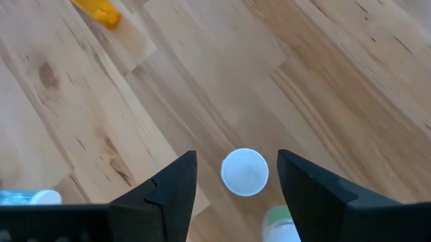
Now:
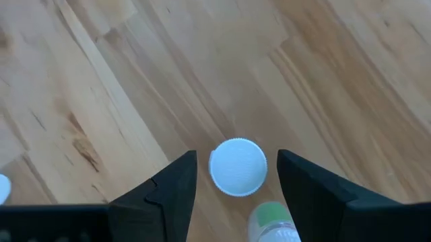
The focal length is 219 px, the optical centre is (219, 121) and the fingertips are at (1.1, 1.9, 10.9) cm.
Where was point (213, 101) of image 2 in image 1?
[225, 121]
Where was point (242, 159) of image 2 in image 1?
[247, 165]
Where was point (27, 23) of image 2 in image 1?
[72, 67]
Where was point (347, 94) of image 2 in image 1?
[344, 104]
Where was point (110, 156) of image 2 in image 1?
[140, 172]
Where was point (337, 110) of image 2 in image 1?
[335, 119]
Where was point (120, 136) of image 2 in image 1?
[148, 155]
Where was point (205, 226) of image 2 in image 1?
[220, 225]
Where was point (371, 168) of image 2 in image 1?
[373, 170]
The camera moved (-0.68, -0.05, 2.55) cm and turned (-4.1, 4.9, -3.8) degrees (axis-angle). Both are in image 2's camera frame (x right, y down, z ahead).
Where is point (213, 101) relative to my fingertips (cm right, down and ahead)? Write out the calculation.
Match in image 1: (225, 121)
Lens distortion: small
Without the rotation = (225, 121) rotated by (4.1, -4.9, 3.8) degrees = (207, 105)
Disparity in x = 207 - 213 = -6 px, too small to triangulate
Depth by eye: about 16.5 cm
Right of the camera = (x - centre x) * depth / focal length = (213 - 219) * 16.5 / 219 = -0.5 cm
Down from the camera = (y - centre y) * depth / focal length = (101 - 121) * 16.5 / 219 = -1.5 cm
From the fingertips = (right, down, depth) - fingertips = (-0.5, -1.5, 16.5) - (1.1, 1.9, 10.9) = (-1.6, -3.4, 5.6) cm
Would the fingertips close on that exact spot? no
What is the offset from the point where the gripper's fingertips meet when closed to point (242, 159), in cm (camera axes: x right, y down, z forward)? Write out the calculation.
Match in image 1: (247, 165)
Lens distortion: small
Without the rotation = (247, 165) rotated by (4.1, -4.9, 3.8) degrees = (226, 150)
Disparity in x = 226 - 242 = -16 px
Pixels from centre = 226 - 219 = 7 px
Depth = (focal length * move right - pixels from centre * move ahead) / disparity = (219 * (-0.68) - 7 * 2.55) / (-16) = (-148.92 - 17.85) / (-16) = -166.77 / (-16) = 10.4 cm
Right of the camera = (x - centre x) * depth / focal length = (242 - 219) * 10.4 / 219 = 1.1 cm
Down from the camera = (y - centre y) * depth / focal length = (159 - 121) * 10.4 / 219 = 1.8 cm
From the fingertips = (right, down, depth) - fingertips = (1.1, 1.8, 10.4) - (1.1, 1.9, 10.9) = (0.0, -0.1, -0.5) cm
Would the fingertips close on that exact spot? yes
